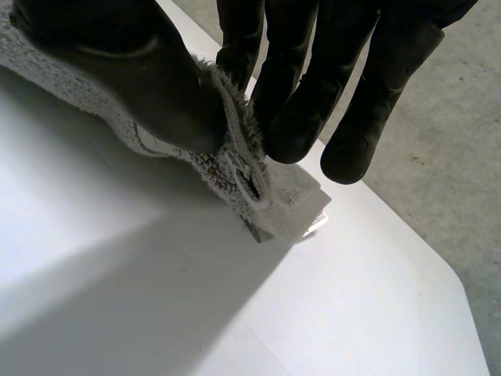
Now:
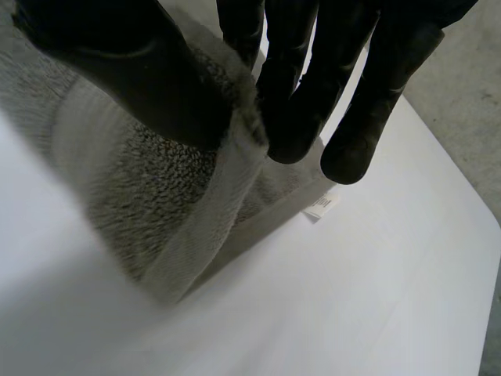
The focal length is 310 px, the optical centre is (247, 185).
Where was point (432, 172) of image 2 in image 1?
[391, 231]
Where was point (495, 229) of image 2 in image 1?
[452, 276]
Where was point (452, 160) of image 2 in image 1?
[399, 216]
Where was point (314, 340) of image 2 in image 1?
out of view
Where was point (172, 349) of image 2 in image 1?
out of view
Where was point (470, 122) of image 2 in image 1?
[406, 181]
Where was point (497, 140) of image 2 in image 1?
[431, 194]
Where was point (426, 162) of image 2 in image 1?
[383, 222]
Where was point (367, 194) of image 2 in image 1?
[354, 265]
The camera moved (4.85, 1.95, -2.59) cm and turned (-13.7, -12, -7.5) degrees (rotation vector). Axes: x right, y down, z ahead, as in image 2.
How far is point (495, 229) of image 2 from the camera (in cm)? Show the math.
In image 1: (452, 276)
Lens distortion: small
With the camera's turn undone = (452, 276) rotated by (13.7, 12, 7.5) degrees = (534, 241)
Shift in x = 534 - 495 = 39 px
Pixels from centre = 534 - 247 = 287 px
Depth = (focal length * move right - pixels from centre * move ahead) / shift = (310 * 4.85 - 287 * (-2.59)) / 39 = (1503.5 - (-743.33)) / 39 = 2246.83 / 39 = 57.6 cm
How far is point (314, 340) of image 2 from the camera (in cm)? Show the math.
In image 1: out of view, so can't triangulate
Estimated depth ≈ 24.2 cm
